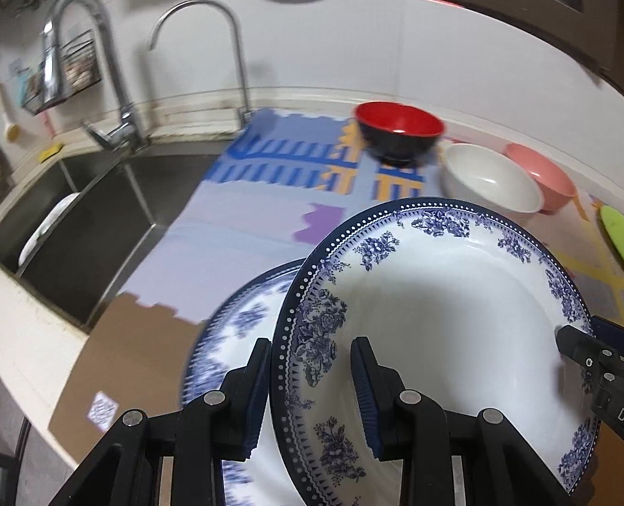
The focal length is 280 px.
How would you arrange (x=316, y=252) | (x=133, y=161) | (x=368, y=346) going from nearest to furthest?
(x=368, y=346)
(x=316, y=252)
(x=133, y=161)

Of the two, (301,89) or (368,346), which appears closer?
(368,346)

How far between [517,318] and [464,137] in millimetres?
359

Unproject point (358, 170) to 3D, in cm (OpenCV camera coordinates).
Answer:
(5.6, -10.0, 32.7)

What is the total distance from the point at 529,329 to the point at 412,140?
0.744 ft

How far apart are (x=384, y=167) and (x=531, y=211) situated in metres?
0.18

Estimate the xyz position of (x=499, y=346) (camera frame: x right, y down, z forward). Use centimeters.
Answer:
(10.2, 4.8, 12.1)

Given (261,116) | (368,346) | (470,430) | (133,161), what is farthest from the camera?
(133,161)

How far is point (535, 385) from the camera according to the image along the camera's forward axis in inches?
4.09

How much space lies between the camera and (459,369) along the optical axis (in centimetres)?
11.6

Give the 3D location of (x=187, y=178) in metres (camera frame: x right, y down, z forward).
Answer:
(-0.221, -0.136, 0.454)

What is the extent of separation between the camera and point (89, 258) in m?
0.41

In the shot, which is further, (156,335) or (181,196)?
(181,196)

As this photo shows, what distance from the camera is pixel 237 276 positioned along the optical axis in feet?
0.74

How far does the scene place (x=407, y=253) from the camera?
0.482ft

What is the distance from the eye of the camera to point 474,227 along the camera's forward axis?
0.15 m

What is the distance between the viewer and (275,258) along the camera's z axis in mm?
237

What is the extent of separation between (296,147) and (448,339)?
0.32 metres

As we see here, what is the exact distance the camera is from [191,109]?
1.525 ft

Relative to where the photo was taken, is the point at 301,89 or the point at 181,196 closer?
the point at 301,89

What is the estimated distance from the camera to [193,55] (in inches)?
15.21

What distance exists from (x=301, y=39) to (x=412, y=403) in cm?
46.9

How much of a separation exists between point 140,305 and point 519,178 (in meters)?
0.42
